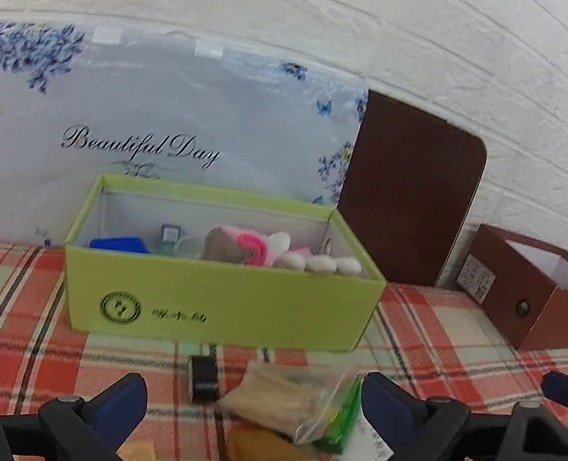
sensor-to-brown board seen at <413, 198> distance: 53.2 centimetres.
closer: the floral bag seen at <148, 126> or the small black clip seen at <203, 376>: The small black clip.
the green open box seen at <220, 300> camera range: 33.3 centimetres.
pixel <289, 454> depth estimate: 21.4 centimetres.
point-to-point distance the floral bag seen at <148, 126>–the brown board seen at <413, 198>: 34.5 centimetres.
pixel <268, 83>-pixel <87, 372> closer to camera: Pixel <87, 372>.
the brown open box seen at <543, 294> depth (from camera): 46.0 centimetres.
pixel <411, 176> compared to pixel <45, 366>, nearer: Pixel <45, 366>.
